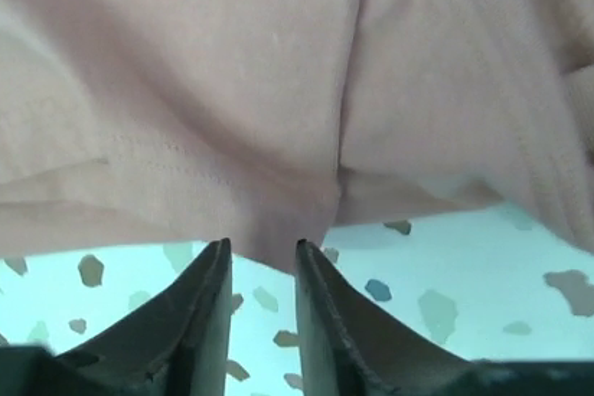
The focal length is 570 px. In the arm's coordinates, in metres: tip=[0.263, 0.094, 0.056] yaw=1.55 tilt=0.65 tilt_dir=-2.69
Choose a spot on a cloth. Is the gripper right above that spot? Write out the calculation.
Cloth: pixel (84, 39)
Going straight down, the gripper lands at: (287, 224)
Error right in the image ≈ -0.068 m
Error up in the image ≈ 0.053 m
Image right, in the arm's axes = (cos(yaw), sin(yaw)) = (cos(1.55), sin(1.55)) = (0.021, 1.000)
Image up, in the arm's axes = (-sin(yaw), cos(yaw)) = (-1.000, 0.021)
Move = error right × image right + error up × image up = -0.068 × (0.021, 1.000) + 0.053 × (-1.000, 0.021) = (-0.054, -0.067) m
Target = tip + move = (0.263, 0.094) + (-0.054, -0.067) = (0.209, 0.027) m
Length of the move = √((-0.054)² + (-0.067)²) = 0.086 m
Lined up (within 0.02 m)? 0.086 ≥ 0.02, so no
